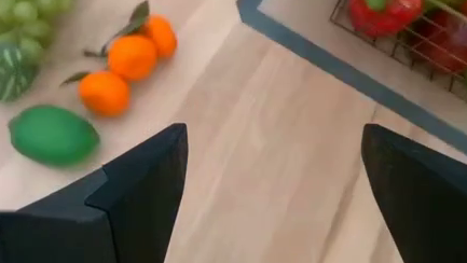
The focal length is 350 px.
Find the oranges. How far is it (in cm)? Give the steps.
Position in the image: (127, 61)
Opposite edges: (89, 110), (166, 20)
Size in the image = √((166 - 89)² + (110 - 20)²) = 118 px
Real size ≈ 10.8 cm
Distance = focal length × real size / size in the image = 350 × 10.8 / 118 = 32.0 cm
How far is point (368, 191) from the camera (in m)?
0.358
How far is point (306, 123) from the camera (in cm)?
37.3
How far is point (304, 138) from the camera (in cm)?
36.5
